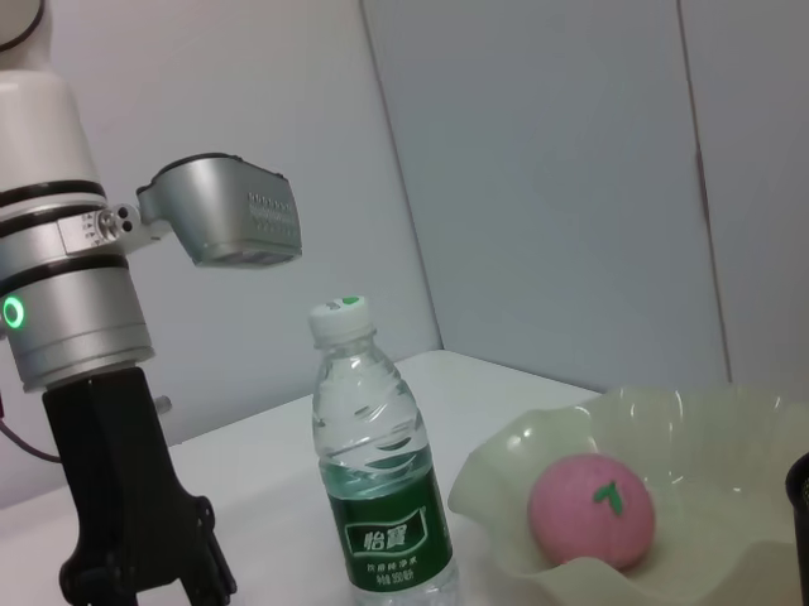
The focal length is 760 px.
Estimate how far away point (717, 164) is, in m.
0.508
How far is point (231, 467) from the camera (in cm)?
68.9
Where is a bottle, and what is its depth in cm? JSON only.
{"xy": [372, 447], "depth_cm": 39.1}
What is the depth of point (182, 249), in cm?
80.3
